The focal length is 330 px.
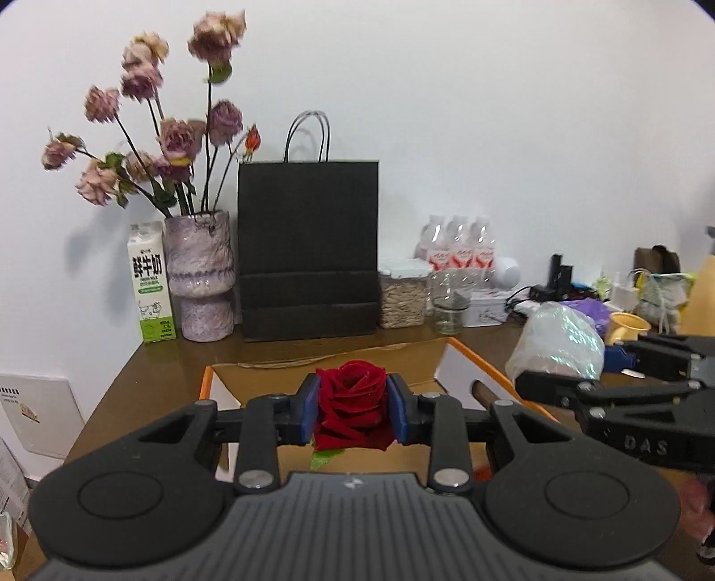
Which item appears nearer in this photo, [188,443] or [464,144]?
[188,443]

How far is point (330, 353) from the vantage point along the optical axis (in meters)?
0.579

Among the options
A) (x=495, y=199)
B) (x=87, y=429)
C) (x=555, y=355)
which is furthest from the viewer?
(x=495, y=199)

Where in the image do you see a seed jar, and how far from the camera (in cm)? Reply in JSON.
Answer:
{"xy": [402, 295], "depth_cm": 65.7}

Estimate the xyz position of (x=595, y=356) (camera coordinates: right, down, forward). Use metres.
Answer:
(0.138, 0.033, 0.152)

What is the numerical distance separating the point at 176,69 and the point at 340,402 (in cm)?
75.7

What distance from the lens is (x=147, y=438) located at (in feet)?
0.239

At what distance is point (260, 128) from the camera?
0.603 m

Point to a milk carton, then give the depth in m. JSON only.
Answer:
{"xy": [150, 282], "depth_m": 0.556}

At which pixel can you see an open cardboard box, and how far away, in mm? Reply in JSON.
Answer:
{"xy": [443, 367], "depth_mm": 468}

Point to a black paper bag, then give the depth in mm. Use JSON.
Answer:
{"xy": [309, 246], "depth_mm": 591}

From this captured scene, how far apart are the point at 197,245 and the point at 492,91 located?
762 mm

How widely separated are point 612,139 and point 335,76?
92.6 cm

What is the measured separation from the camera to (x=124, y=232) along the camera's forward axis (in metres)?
0.600

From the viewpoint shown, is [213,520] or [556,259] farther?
[556,259]

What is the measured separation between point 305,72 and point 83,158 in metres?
0.544

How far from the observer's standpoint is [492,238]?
0.754 meters

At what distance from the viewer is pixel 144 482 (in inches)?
1.95

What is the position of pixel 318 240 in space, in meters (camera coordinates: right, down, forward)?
(-0.064, -0.106, 0.590)

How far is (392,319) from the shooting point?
672mm

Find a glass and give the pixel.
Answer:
(447,309)

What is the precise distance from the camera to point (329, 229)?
58.8cm
